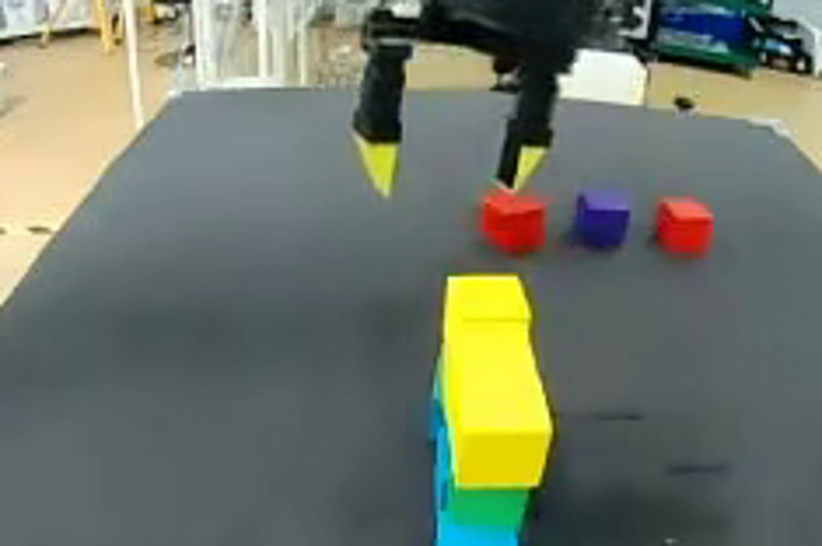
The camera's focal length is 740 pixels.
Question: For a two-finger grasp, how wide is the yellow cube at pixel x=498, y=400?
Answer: 0.03 m.

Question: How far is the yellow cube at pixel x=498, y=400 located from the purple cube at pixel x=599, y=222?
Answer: 0.29 m.

